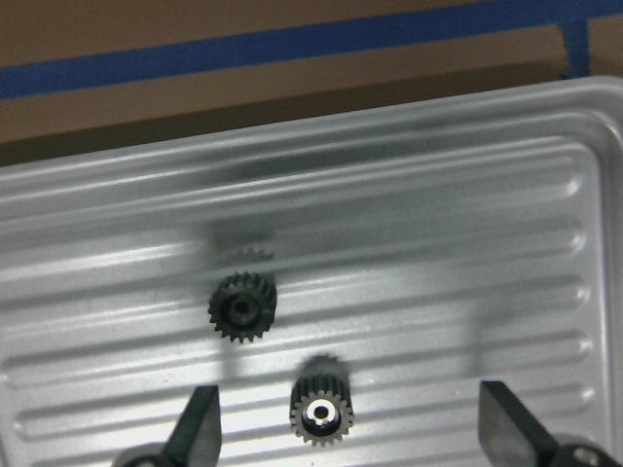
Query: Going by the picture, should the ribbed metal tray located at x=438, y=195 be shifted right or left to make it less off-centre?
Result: left
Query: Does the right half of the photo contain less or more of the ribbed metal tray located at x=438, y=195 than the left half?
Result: more
